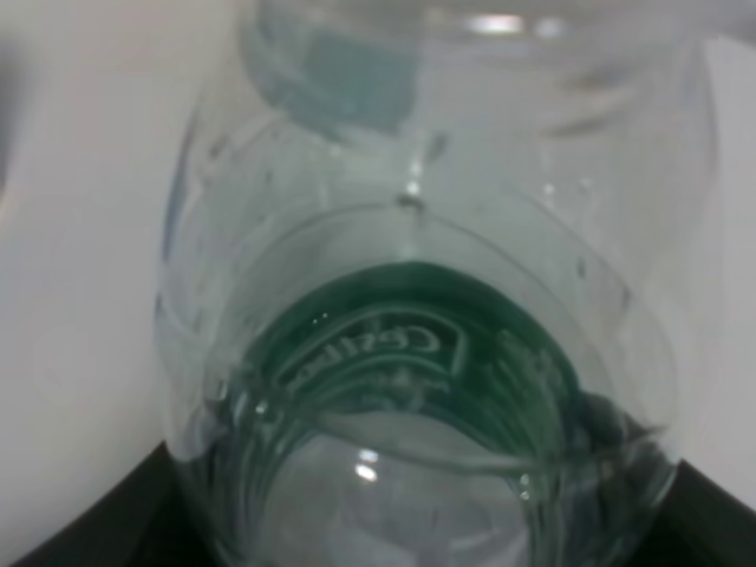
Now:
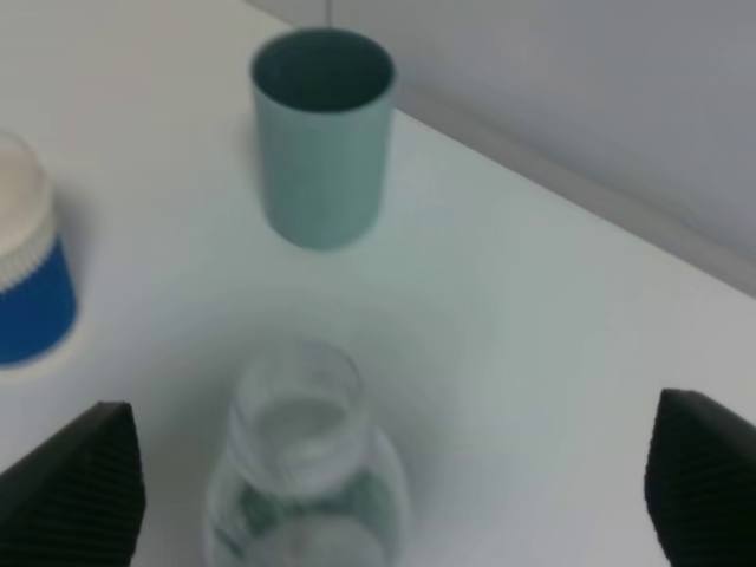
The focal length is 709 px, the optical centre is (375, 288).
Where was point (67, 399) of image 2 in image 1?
out of view
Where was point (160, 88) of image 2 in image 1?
out of view
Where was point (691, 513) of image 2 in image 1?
on the gripper
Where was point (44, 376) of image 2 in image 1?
out of view
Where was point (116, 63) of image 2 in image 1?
out of view
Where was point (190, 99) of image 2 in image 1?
out of view
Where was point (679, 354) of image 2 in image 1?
out of view
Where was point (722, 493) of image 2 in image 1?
on the gripper
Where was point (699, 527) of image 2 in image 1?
on the gripper
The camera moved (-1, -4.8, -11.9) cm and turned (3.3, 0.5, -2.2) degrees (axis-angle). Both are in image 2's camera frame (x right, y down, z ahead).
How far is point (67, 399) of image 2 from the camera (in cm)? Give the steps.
In image 1: out of view, so can't triangulate
Estimated depth ~ 38.0 cm
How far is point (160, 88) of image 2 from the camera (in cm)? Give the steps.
In image 1: out of view, so can't triangulate
Estimated depth ~ 57.6 cm
